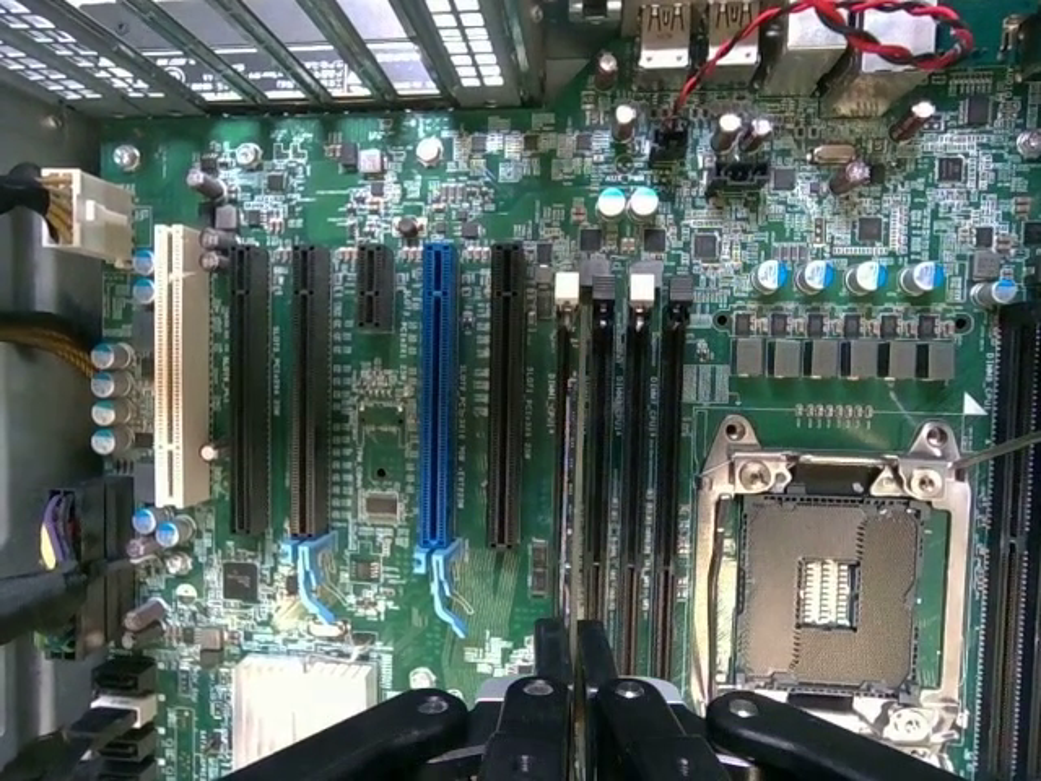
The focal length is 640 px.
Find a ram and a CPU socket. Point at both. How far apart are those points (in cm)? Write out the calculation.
Ram: pixel (573, 488), depth ≈ 19.4 cm
CPU socket: pixel (830, 570), depth ≈ 18.7 cm
Offset in the image plane ≈ 7.9 cm
Depth offset = 19.4 - 18.7 = 0.7 cm
Distance = √(offset in the image plane² + depth offset²) = √(7.9² + 0.7²) = 7.9 cm
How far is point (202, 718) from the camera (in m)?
0.213
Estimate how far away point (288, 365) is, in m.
0.204
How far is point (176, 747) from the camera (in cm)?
21.5
